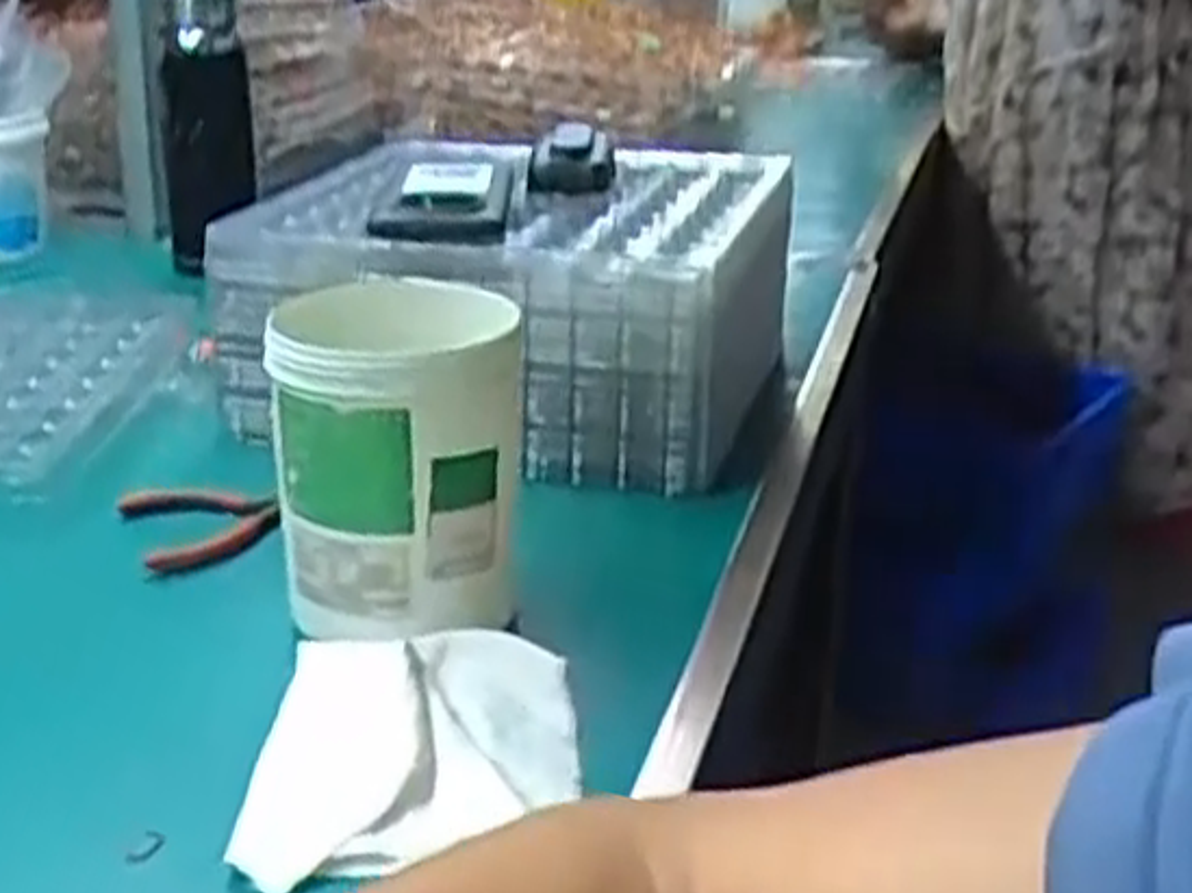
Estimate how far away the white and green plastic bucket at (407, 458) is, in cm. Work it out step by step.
Endpoints: (391, 278), (391, 639)
Real size ≈ 15.8 cm
Size in the image = 639 − 278 = 361 px
Focal length ≈ 1510 px
Depth = focal length × real size / size in the image = 1510 × 15.8 / 361 = 66.1 cm
